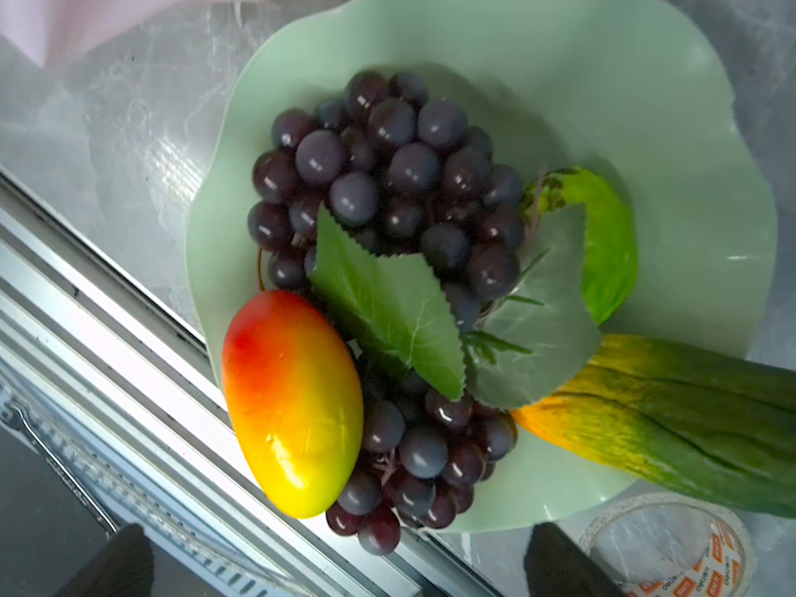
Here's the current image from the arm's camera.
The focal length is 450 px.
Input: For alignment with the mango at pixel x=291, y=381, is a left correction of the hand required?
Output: Yes
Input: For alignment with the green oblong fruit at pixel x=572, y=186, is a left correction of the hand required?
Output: No
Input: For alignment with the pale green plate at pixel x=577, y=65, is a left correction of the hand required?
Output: No
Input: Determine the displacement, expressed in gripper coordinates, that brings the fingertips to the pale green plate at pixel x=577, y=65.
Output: 8.5 cm to the right; 8.3 cm up; 12.5 cm forward
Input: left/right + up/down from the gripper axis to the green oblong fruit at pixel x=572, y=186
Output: 8.4 cm to the right; 4.6 cm up
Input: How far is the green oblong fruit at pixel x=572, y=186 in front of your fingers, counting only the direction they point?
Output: 10.7 cm
